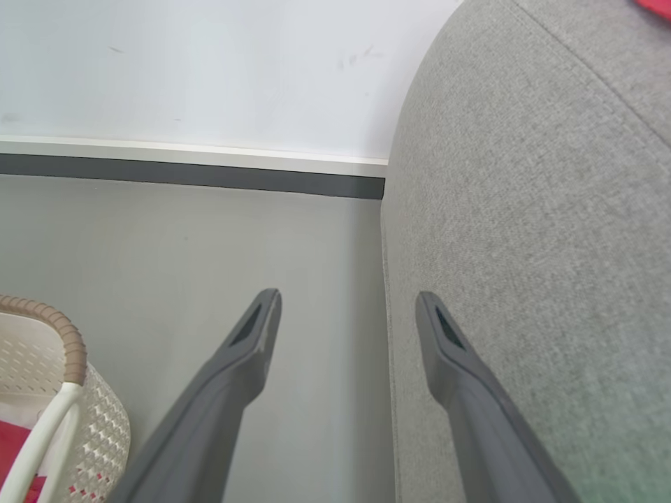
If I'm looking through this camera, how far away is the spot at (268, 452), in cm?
around 31.5 cm
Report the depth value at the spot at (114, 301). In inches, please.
around 16.1 in
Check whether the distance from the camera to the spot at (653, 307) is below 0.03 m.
nope
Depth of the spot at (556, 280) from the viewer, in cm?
around 9.5 cm
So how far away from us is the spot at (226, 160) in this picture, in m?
around 0.526 m
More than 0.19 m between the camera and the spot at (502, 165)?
nope
